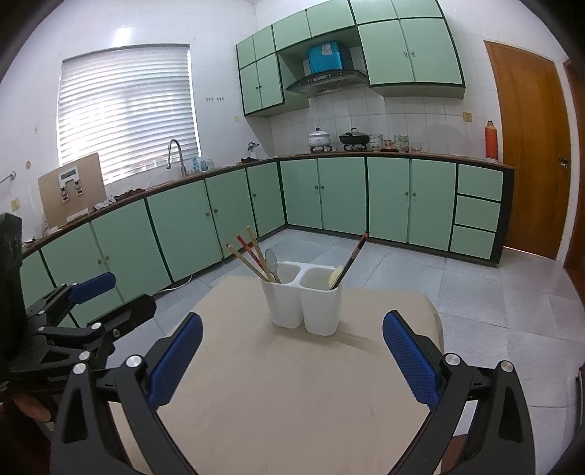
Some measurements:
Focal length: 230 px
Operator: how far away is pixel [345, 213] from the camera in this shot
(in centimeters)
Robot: about 195.3 centimeters
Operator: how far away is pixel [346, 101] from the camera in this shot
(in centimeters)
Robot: about 194.6 centimeters
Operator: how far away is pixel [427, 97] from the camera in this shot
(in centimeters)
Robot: about 142.0 centimeters
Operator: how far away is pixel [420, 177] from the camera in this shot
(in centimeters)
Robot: about 138.8 centimeters
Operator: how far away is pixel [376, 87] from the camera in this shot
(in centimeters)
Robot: about 136.0 centimeters
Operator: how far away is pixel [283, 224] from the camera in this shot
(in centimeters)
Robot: about 242.9 centimeters
